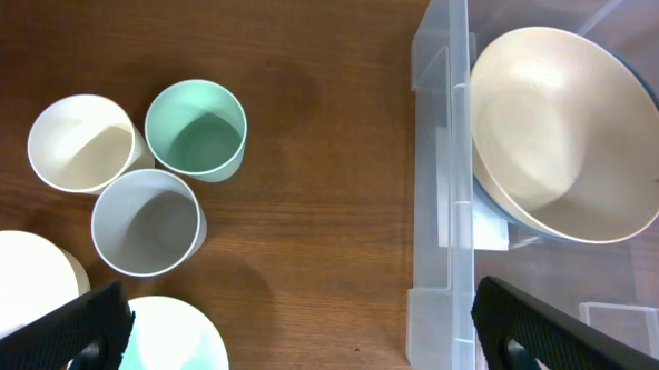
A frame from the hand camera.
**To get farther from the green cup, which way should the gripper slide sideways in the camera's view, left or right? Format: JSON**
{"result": "right"}

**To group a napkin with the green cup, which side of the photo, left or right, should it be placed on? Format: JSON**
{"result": "left"}

